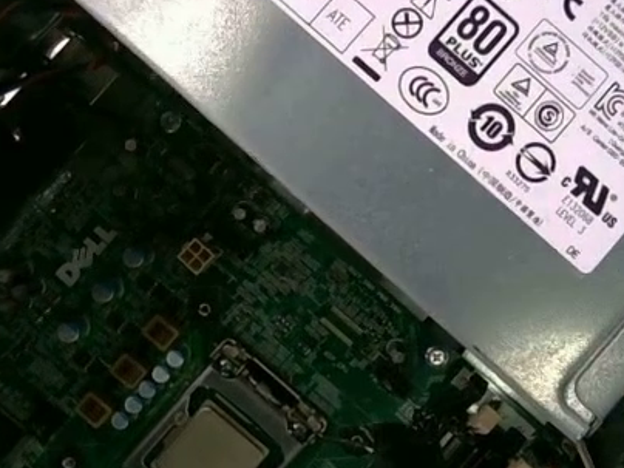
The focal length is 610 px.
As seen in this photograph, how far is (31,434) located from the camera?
0.783 ft

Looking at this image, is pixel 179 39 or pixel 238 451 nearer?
pixel 179 39

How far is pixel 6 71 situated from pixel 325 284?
0.409ft

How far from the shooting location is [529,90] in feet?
0.283

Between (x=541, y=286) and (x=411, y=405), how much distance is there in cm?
15.7

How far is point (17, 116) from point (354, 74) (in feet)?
0.475

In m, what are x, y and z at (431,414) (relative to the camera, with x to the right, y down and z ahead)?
(0.046, 0.069, 0.231)

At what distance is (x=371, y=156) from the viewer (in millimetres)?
88

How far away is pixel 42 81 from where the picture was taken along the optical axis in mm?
198

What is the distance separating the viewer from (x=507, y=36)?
0.086 metres

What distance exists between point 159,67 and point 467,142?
0.150 feet

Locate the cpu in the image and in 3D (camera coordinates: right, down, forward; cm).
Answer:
[207,454], at (-3.7, 8.0, 23.1)

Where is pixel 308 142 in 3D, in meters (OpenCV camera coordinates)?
(0.000, -0.013, 0.088)

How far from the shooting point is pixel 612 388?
8.7 centimetres

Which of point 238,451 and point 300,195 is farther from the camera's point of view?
point 238,451

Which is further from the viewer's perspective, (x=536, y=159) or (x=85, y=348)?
(x=85, y=348)

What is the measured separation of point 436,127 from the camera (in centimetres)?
8.7

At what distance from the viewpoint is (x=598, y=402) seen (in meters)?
0.088
